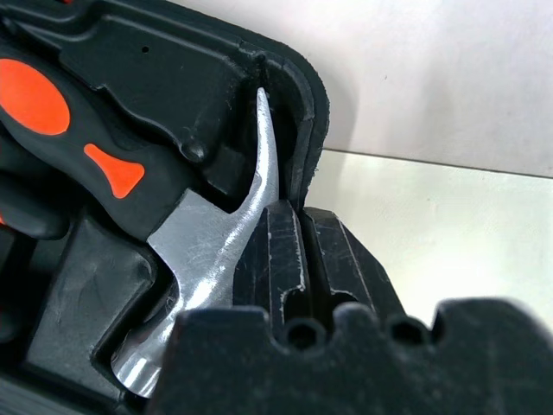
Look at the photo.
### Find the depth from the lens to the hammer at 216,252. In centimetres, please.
10.2 cm.

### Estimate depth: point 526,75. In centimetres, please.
12.1 cm.

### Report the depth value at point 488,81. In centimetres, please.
12.2 cm.

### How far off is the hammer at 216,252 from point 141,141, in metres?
0.045 m.

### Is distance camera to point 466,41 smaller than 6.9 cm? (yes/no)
No.

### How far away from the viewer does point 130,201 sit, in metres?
0.107 m.

